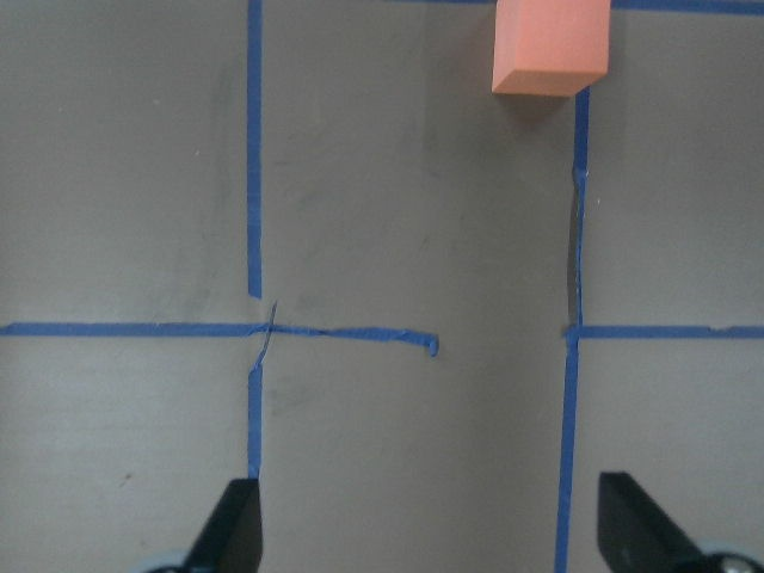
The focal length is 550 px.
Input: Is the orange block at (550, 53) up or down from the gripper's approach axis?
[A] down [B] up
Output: B
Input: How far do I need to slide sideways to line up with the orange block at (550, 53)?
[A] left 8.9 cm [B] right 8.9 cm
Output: B
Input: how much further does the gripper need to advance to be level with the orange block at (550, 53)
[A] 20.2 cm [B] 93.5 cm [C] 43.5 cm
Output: A
